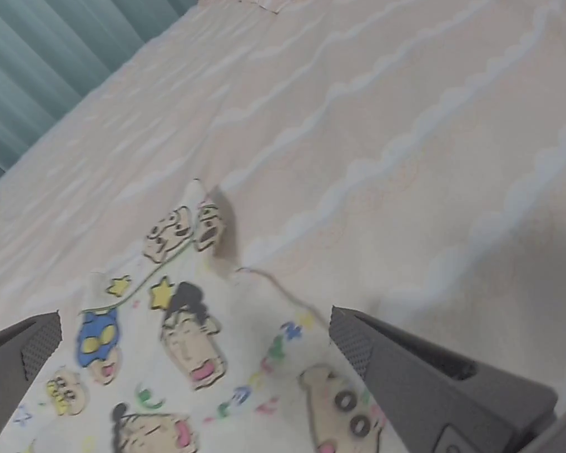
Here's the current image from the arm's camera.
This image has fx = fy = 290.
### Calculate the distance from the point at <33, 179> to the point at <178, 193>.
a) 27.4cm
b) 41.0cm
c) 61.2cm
c

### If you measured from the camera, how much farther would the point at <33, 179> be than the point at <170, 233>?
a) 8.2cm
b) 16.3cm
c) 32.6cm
c

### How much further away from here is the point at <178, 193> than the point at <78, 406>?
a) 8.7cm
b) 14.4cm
a

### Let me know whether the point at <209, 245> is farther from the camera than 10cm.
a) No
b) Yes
b

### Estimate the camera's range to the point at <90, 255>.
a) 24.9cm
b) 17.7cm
a

